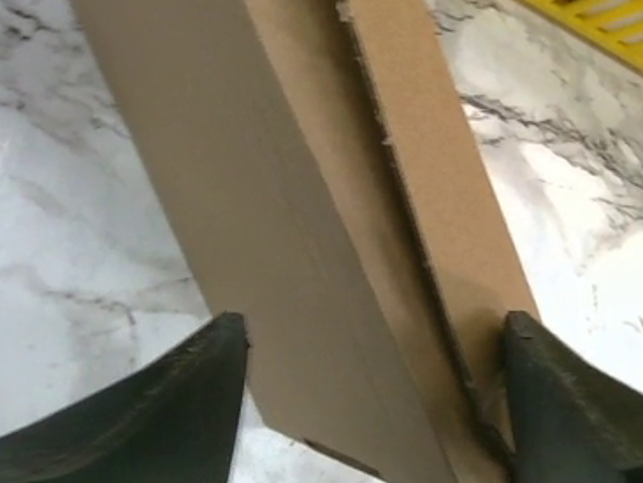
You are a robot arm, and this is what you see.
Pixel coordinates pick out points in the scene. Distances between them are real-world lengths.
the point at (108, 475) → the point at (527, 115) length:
28 centimeters
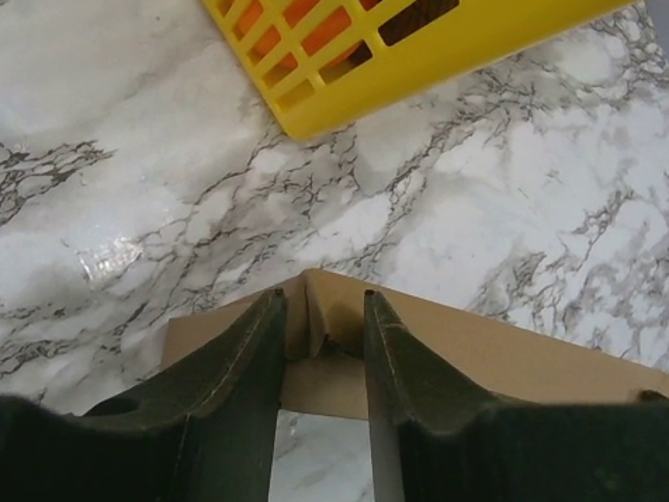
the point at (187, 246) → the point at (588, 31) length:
42 centimeters
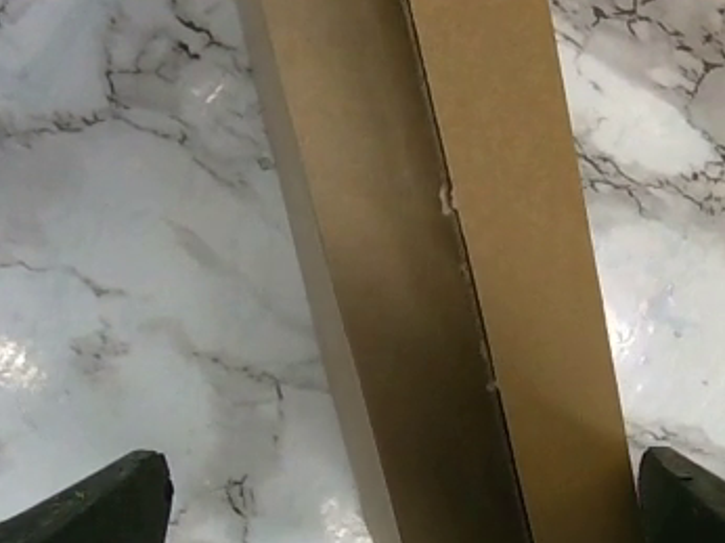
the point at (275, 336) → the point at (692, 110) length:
15 centimeters
